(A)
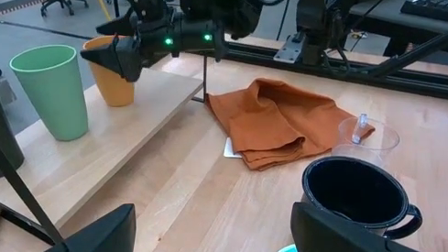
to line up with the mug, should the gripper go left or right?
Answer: Right.
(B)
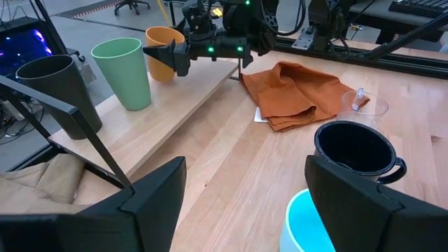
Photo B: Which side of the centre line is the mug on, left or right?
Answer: Right.
